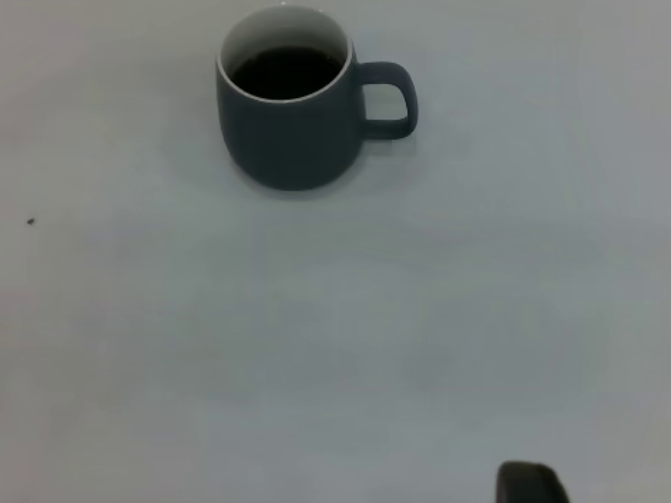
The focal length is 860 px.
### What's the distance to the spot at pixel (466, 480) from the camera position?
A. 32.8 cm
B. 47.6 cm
B. 47.6 cm

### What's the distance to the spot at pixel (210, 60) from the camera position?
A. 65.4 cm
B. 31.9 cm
A. 65.4 cm

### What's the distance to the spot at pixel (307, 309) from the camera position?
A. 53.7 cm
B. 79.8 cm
A. 53.7 cm

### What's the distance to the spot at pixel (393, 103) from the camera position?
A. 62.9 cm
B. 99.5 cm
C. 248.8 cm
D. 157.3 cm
A. 62.9 cm

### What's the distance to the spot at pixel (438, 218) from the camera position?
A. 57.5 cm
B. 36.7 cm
A. 57.5 cm

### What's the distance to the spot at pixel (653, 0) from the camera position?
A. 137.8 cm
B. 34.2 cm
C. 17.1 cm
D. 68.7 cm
D. 68.7 cm

